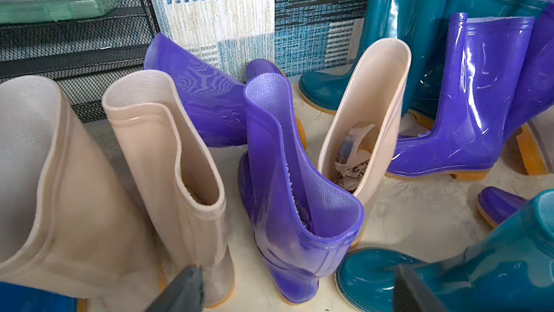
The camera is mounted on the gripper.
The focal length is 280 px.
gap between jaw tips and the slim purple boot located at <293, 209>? 88 millimetres.
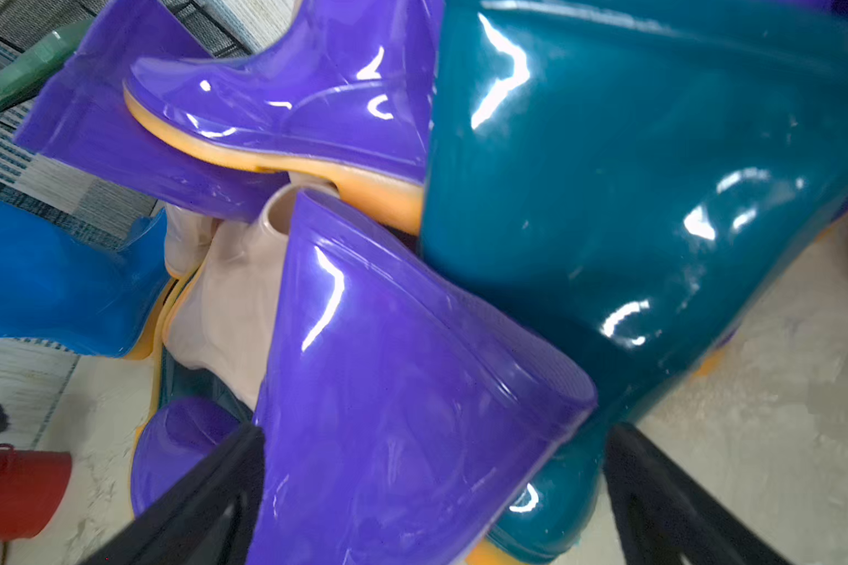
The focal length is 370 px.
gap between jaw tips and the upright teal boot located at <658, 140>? 118 millimetres.
